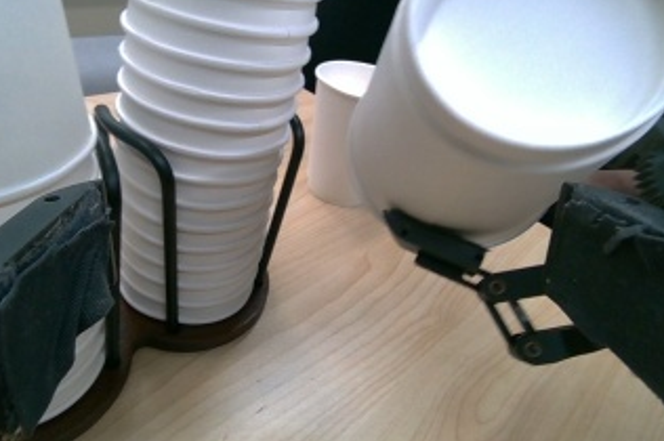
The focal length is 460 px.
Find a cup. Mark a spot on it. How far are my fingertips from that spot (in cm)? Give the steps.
Where the fingertips would meet: at (320, 221), depth ≈ 11.4 cm
Cup: at (328, 137), depth ≈ 38.1 cm
Ahead = object depth - fingertip depth = 38.1 - 11.4 = 26.7 cm
Right of the fingertips ≈ 3.0 cm
Down from the fingertips ≈ -5.2 cm
Distance = sqrt(ahead^2 + right^2 + down^2) = sqrt(26.7^2 + 3.0^2 + (-5.2)^2) = 27.4 cm
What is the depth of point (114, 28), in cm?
164.8
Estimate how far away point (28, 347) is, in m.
0.07
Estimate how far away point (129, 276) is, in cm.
25.7
